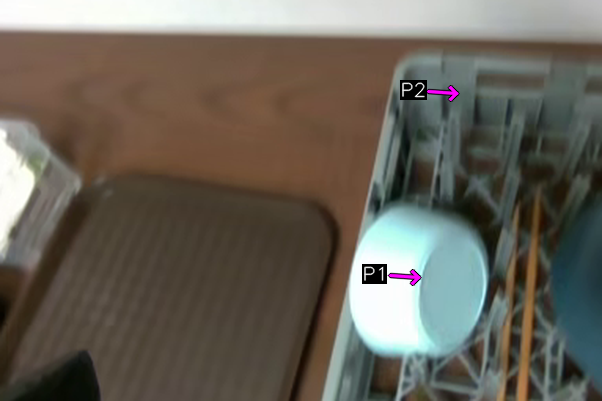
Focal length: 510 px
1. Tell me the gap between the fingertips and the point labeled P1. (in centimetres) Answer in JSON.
{"estimate_cm": 25.6}
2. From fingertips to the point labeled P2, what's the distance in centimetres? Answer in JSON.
{"estimate_cm": 43.3}
